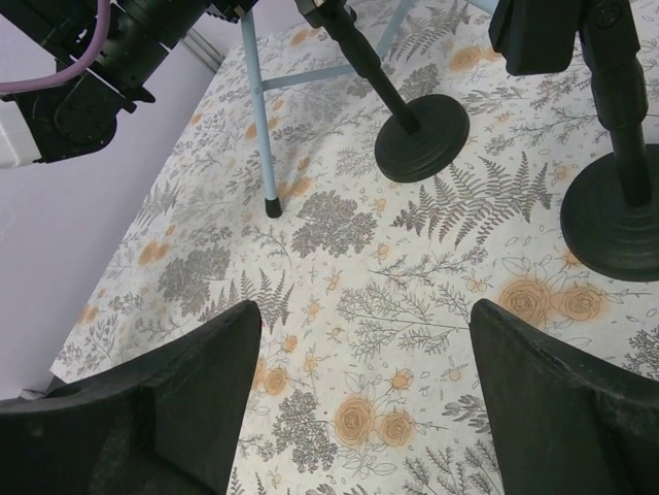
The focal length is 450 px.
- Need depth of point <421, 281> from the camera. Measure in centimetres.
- about 40.3 centimetres
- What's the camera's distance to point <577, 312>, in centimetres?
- about 30.7 centimetres
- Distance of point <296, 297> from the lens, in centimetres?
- about 49.3 centimetres
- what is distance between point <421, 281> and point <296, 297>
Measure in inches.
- about 6.0 inches
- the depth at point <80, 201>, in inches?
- about 32.9 inches
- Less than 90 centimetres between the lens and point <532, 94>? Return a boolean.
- true
